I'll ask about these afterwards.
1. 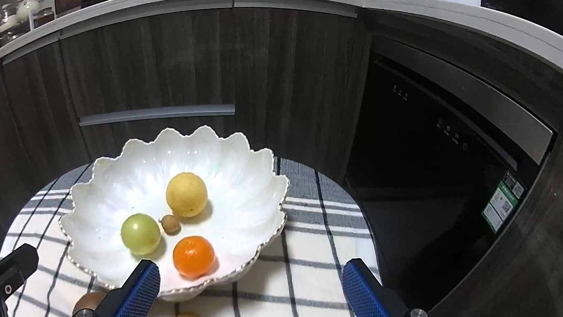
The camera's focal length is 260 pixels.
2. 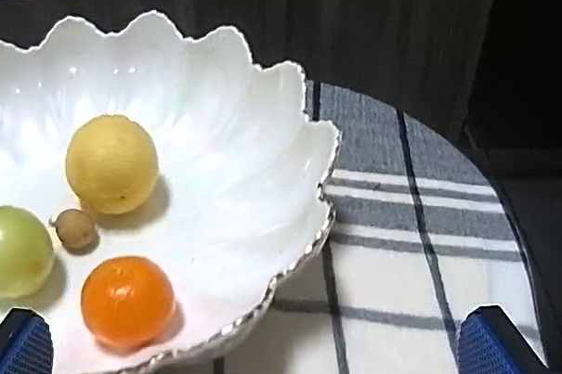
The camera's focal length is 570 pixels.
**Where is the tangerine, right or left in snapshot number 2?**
Left.

